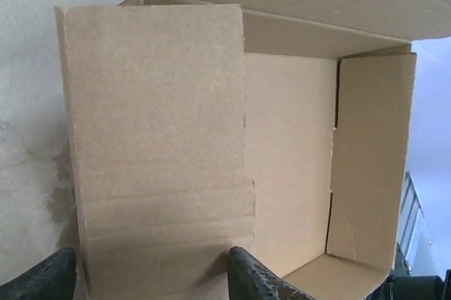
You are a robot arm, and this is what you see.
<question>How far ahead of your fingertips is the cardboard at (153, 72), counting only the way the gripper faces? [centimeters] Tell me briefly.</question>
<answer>About 3.1 cm.</answer>
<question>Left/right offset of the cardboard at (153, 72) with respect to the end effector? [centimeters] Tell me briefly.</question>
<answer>Should be 0.2 cm right.</answer>
